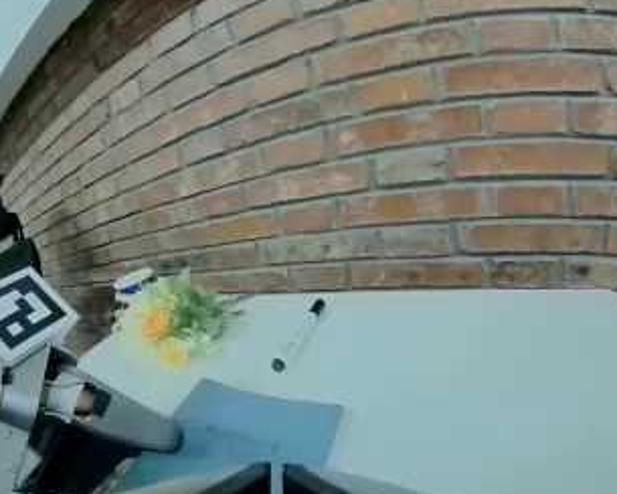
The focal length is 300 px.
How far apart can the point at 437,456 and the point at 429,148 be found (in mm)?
419

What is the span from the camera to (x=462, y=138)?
0.439 m

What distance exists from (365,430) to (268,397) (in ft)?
0.323

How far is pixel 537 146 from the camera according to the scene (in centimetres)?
40.0

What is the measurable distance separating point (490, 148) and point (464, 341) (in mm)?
295

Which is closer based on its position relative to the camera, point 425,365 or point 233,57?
point 425,365

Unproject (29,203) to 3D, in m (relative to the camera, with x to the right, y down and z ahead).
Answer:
(-1.078, -0.230, 0.954)

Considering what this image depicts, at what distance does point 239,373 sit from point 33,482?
22.9 cm

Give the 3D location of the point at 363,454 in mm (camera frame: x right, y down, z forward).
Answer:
(44, 151, 193)

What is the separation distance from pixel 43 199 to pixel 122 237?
0.466 m

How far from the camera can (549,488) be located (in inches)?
5.15

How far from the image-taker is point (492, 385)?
9.08 inches

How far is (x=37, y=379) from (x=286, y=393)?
0.214 meters

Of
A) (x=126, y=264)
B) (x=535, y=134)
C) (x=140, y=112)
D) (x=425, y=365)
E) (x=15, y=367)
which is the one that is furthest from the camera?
(x=126, y=264)

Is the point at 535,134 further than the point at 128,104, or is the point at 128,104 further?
the point at 128,104

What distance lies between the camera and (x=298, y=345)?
0.343 m

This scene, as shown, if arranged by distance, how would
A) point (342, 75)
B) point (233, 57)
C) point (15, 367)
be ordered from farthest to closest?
1. point (233, 57)
2. point (342, 75)
3. point (15, 367)

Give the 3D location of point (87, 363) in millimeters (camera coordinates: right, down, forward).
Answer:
(-367, 178, 408)

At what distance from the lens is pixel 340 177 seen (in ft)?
1.723

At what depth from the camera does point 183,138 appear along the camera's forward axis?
61.2cm

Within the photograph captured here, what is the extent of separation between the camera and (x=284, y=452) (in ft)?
0.639

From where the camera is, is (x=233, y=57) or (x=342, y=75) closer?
(x=342, y=75)

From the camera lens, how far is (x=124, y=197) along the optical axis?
2.402 ft
